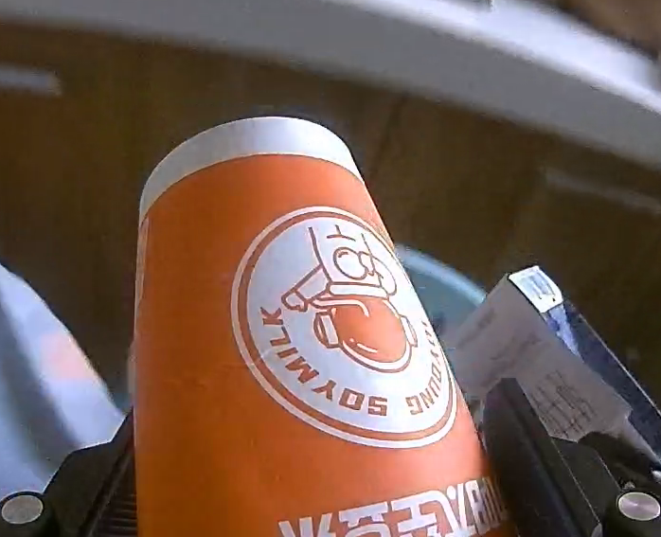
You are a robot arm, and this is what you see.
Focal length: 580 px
Is point (x=617, y=327) more than 900 mm from where the picture was taken? Answer yes or no.

no

camera to point (x=299, y=195) distance pls
Answer in a sentence.

Judging by eye, point (x=299, y=195) is 115 mm from the camera.

Point (x=341, y=211) is how far from the camera? Answer in a sentence.

The picture puts point (x=341, y=211) at a depth of 116 mm.

Please tell me the depth of point (x=259, y=183) as seen from the camera. Answer in a sentence.

The estimated depth of point (x=259, y=183) from the camera is 116 mm.

Can you tell if point (x=391, y=535) is closer to the camera than point (x=118, y=132)? Answer yes or no.

yes

What's the 3D distance point (x=341, y=211) to point (x=284, y=413)? Answer in a sentence.

Taking depth into account, point (x=341, y=211) and point (x=284, y=413) are 46 mm apart.

